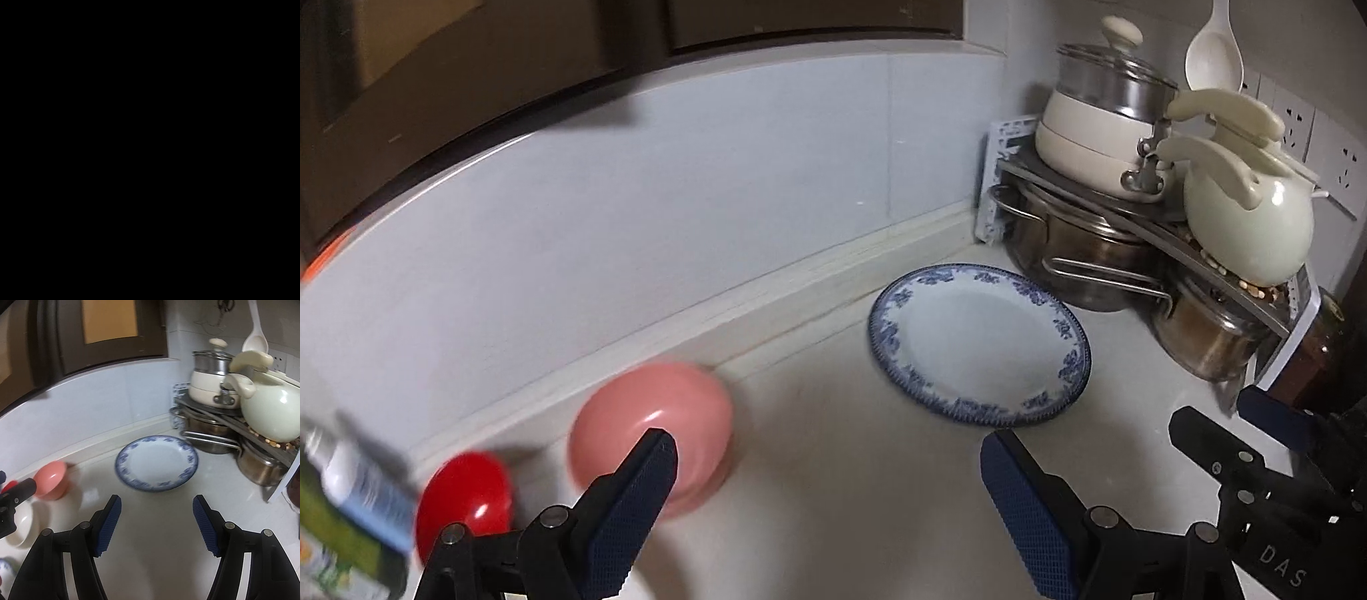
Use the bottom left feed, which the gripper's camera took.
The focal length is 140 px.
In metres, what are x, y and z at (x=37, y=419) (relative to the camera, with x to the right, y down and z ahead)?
(-0.309, -0.089, 0.292)

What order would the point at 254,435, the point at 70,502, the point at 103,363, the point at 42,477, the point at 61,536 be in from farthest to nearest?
the point at 103,363
the point at 42,477
the point at 70,502
the point at 254,435
the point at 61,536

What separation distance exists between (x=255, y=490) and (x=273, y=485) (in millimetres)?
62

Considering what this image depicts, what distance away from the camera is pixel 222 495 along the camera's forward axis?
265 mm

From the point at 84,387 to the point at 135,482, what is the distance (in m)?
0.275

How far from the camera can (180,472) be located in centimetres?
32.8

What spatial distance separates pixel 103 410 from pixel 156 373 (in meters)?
0.188

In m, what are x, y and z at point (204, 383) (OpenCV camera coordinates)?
(0.130, -0.162, 0.299)

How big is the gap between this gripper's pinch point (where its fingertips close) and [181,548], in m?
0.145

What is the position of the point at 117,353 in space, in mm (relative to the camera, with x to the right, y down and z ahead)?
(-103, -297, 353)

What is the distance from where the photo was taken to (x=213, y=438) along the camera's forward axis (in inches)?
12.74

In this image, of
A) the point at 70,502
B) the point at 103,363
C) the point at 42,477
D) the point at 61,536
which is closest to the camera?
the point at 61,536

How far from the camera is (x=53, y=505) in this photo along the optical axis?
284 mm

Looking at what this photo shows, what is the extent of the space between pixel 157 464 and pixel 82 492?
0.681 feet

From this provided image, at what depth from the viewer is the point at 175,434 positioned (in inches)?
18.60

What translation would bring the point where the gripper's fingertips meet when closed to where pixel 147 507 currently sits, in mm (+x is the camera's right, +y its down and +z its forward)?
(-12, 71, 143)

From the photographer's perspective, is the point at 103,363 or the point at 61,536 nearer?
the point at 61,536

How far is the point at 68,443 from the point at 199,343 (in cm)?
52.3

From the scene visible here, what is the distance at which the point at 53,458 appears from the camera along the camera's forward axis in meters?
0.365

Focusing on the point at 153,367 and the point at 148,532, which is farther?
the point at 153,367

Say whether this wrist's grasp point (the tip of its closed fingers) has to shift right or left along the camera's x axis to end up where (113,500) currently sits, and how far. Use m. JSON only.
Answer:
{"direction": "left", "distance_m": 0.035}

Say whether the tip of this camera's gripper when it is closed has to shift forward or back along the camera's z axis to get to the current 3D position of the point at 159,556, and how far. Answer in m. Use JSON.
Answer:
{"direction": "forward", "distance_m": 0.060}

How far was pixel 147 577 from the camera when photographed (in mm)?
156

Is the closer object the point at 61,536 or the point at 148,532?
the point at 61,536

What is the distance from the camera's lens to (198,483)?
11.85 inches

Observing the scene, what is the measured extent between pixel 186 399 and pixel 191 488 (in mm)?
242

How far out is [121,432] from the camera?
1.416ft
